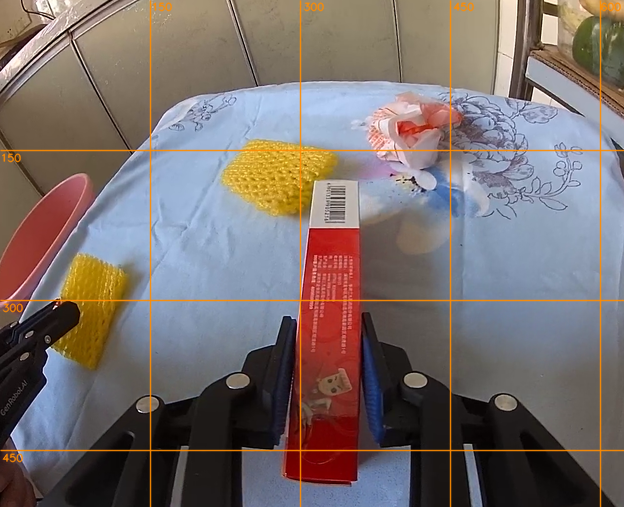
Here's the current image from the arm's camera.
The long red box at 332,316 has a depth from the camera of 0.110 meters.
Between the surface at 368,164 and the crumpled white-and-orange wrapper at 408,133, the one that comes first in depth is the crumpled white-and-orange wrapper at 408,133.
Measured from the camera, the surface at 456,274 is 0.154 meters away.
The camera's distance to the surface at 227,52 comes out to 0.599 meters.
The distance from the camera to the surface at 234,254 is 0.195 meters.
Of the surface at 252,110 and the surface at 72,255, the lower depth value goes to the surface at 72,255.
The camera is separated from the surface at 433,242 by 0.170 meters.
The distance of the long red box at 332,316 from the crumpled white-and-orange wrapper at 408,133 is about 0.132 meters.
